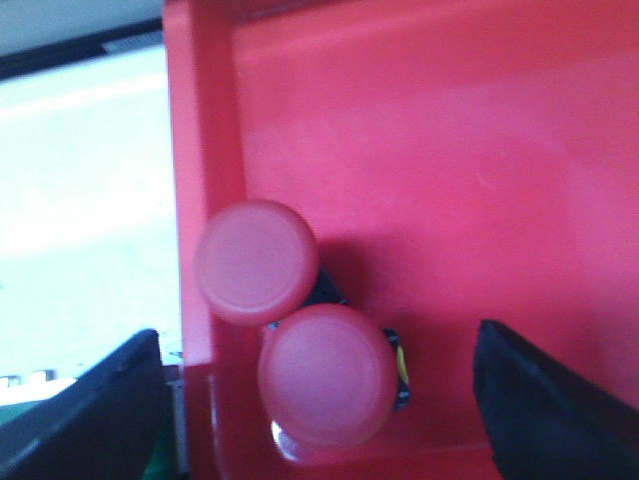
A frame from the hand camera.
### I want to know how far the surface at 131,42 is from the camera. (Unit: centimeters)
The surface at 131,42 sits about 27.1 cm away.

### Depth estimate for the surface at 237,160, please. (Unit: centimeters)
Around 23.3 cm.

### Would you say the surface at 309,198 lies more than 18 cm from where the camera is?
yep

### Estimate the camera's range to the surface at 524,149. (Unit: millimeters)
Depth: 217 mm.

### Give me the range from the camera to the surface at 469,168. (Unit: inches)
Roughly 8.6 in.

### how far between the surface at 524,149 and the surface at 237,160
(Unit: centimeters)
approx 13.0 cm

